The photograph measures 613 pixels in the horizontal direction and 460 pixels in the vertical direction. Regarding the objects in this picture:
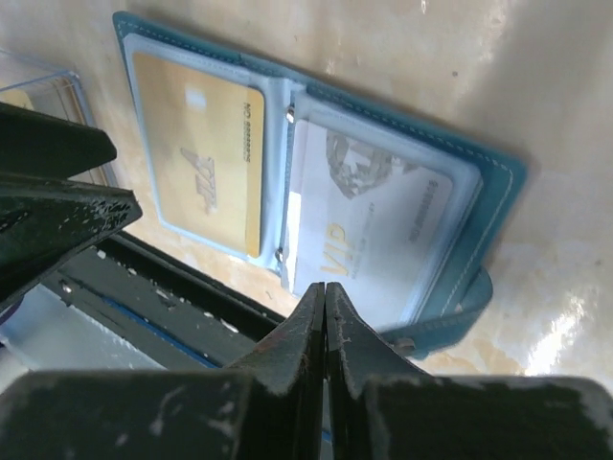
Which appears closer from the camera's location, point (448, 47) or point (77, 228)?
point (448, 47)

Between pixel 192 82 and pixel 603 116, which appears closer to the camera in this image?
pixel 603 116

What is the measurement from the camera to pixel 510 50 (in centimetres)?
10.0

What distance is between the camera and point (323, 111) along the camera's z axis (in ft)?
0.435

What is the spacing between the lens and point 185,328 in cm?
31.7

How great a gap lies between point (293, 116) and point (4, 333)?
858mm

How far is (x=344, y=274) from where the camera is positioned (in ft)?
0.540

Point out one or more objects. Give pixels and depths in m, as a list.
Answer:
- pale credit card marked VIP (367,225): 0.146 m

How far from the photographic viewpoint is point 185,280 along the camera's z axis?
0.945 ft

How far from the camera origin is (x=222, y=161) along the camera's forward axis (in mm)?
169

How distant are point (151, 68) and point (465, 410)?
0.546 feet

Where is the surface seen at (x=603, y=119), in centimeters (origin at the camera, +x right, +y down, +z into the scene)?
(7.4, -2.7, 9.6)

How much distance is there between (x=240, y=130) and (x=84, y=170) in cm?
7.8

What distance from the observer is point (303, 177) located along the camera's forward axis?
5.93 inches

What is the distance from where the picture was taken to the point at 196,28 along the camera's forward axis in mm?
153

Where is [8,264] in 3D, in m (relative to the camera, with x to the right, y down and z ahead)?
(-0.101, 0.012, 0.147)

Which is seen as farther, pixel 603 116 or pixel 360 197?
pixel 360 197
